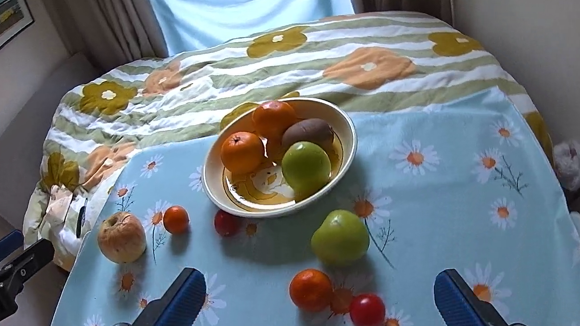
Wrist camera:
[request] If your eyes travel down the frame, which of the red tomato at (367, 309) or the green apple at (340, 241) is the final one they meet?
[reply] The red tomato.
[request] If you rotated this photo by 180 degrees, would the kiwi be the higher of the two, compared with the green apple?
[reply] No.
